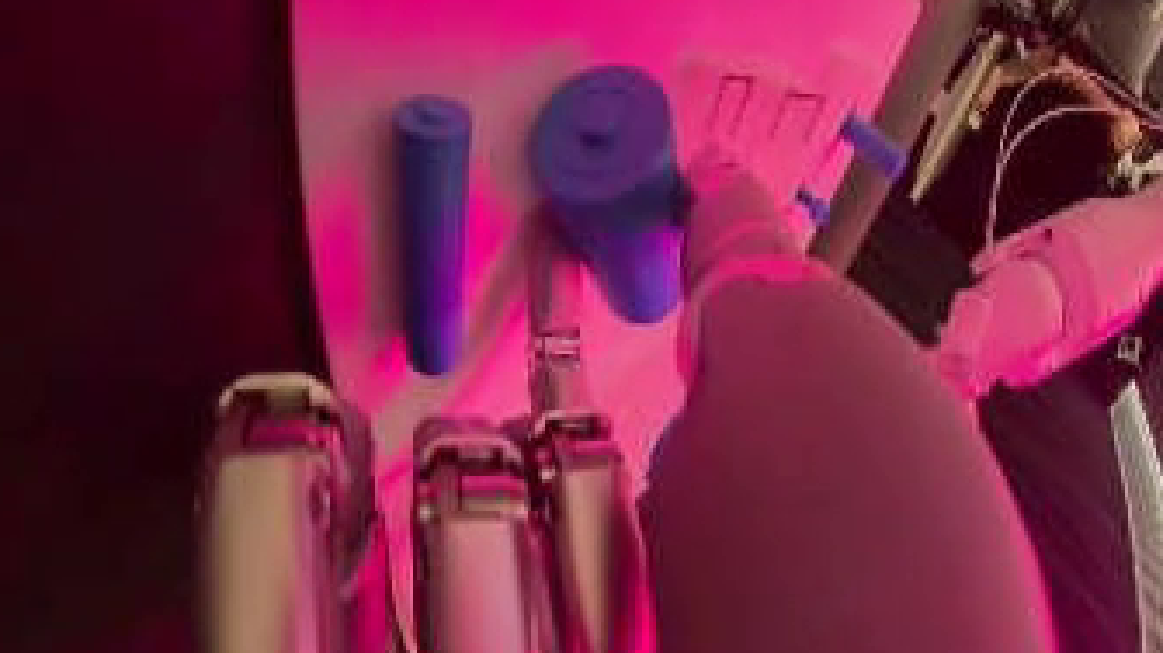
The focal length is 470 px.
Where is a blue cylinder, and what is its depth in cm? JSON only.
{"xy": [428, 137], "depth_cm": 7.5}
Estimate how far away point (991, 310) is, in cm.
36.0
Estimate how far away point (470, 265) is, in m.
0.12
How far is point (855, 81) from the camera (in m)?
0.26
